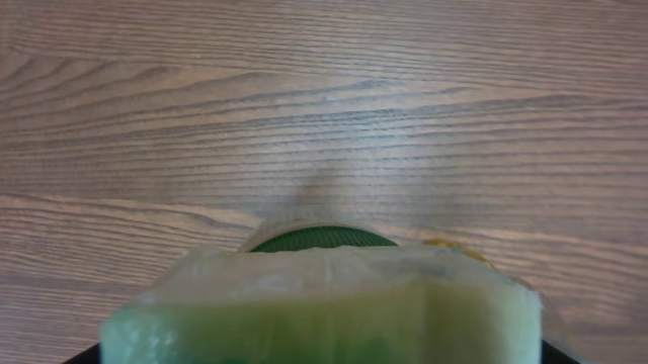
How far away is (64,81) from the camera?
0.283m

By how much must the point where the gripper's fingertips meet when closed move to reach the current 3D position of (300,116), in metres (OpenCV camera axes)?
(-0.020, -0.090, 0.185)

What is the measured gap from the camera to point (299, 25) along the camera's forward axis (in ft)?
0.914

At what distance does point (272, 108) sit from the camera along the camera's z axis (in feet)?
0.919

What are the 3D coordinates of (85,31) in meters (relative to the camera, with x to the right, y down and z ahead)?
(-0.208, -0.131, 0.282)

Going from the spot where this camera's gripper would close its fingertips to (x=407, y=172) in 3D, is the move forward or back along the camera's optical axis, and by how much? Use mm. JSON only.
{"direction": "forward", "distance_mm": 184}

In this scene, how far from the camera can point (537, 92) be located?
27.6 centimetres

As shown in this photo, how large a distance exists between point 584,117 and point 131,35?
0.394m

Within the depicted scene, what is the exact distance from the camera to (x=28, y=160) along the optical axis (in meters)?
0.285

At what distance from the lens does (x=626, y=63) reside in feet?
0.899

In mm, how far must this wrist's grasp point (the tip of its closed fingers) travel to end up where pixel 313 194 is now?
187

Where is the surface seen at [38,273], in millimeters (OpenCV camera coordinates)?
(-251, 80, 286)

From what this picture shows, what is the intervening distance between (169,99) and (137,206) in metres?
0.097

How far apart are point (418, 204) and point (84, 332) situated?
1.025 feet

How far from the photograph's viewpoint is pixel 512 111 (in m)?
0.276

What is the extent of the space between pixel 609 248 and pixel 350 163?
0.232 meters

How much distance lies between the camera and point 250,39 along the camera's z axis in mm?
280

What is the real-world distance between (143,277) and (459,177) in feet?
0.936

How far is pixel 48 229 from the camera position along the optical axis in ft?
0.936

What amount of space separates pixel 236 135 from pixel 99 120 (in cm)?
12.1

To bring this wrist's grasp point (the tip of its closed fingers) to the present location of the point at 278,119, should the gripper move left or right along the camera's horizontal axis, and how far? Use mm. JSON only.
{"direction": "left", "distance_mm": 38}

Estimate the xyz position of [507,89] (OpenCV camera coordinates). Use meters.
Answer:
(0.155, -0.079, 0.276)
